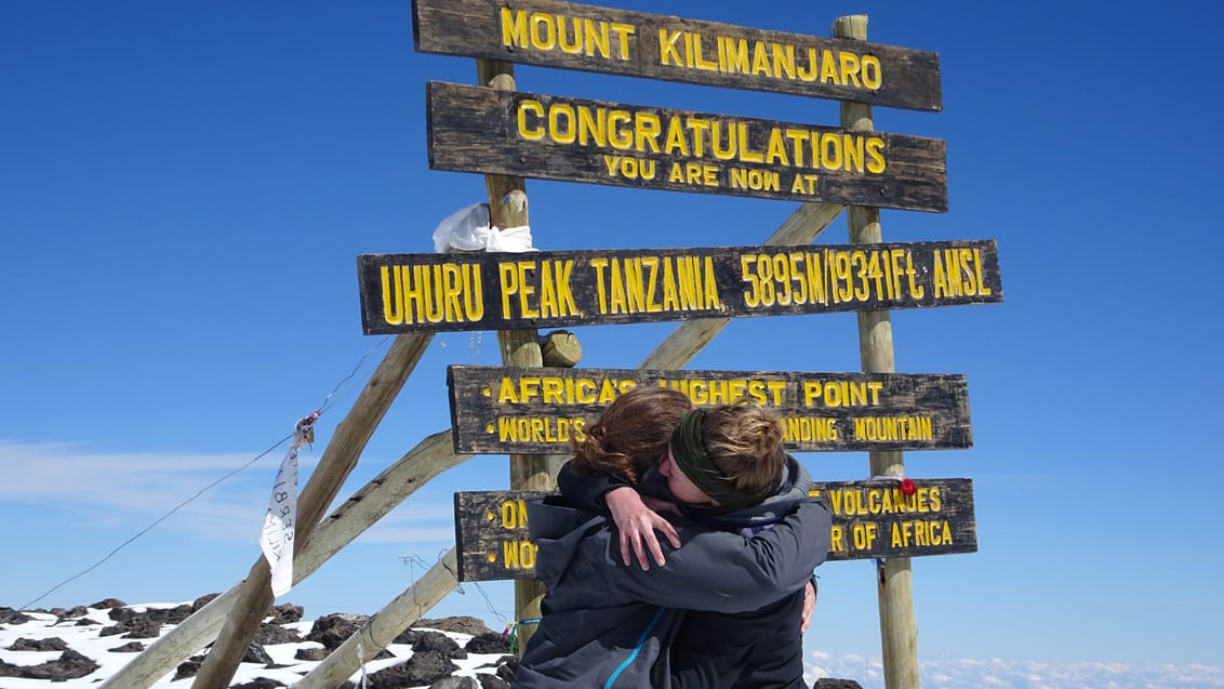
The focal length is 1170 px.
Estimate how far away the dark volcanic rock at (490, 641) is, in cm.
990.6
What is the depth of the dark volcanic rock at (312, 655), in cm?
1011.7
